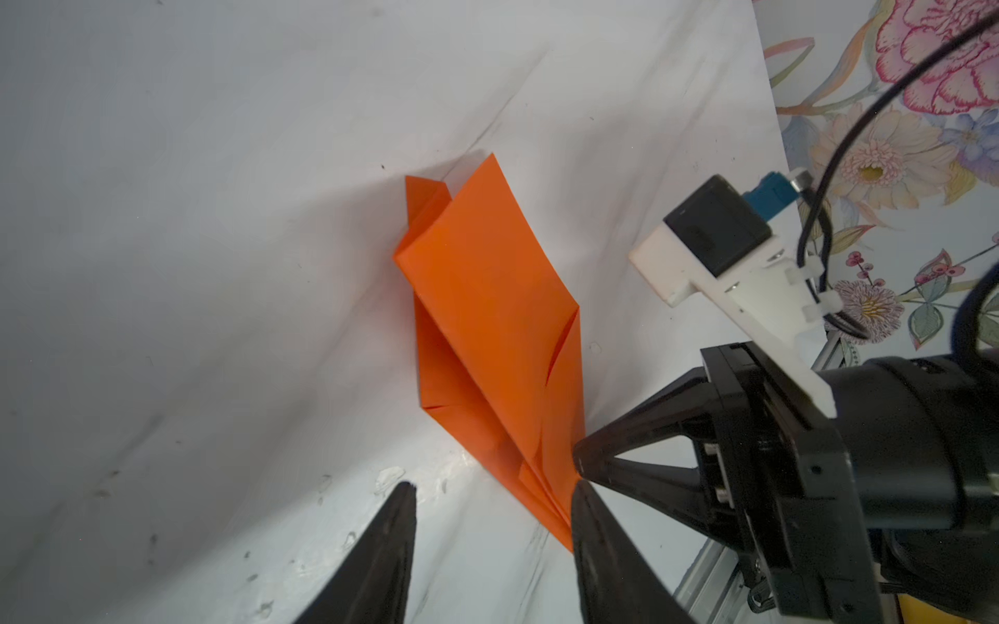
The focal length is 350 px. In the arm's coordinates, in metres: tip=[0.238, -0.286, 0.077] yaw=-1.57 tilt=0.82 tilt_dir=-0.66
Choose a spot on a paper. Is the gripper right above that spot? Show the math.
Paper: at (487, 302)
Spot straight below the gripper: (405, 454)
Gap right in the picture ≈ 0.032 m
Gap up in the picture ≈ 0.062 m
Picture right, in the arm's axes = (cos(yaw), sin(yaw)) = (cos(-1.57), sin(-1.57)) = (0.001, -1.000)
Picture up, in the arm's axes = (-sin(yaw), cos(yaw)) = (1.000, 0.001)
Move = gap right * picture right + gap up * picture up = 0.032 * (0.001, -1.000) + 0.062 * (1.000, 0.001) = (0.062, -0.032) m
New position = tip + move = (0.238, -0.286) + (0.062, -0.032) = (0.300, -0.318) m
Distance to move = sqrt(0.062^2 + (-0.032)^2) = 0.070 m
Lined up (within 0.02 m)? 0.070 >= 0.02, so no
